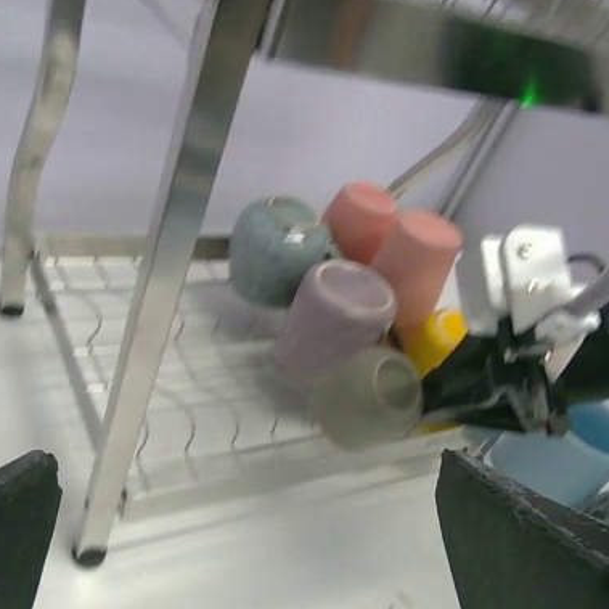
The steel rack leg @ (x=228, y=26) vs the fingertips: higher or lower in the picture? higher
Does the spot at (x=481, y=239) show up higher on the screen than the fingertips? yes
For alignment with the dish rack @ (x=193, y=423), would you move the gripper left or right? left
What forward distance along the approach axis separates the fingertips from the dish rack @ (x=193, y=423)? ~24.3 cm
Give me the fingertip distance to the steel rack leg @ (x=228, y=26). ~15.7 cm
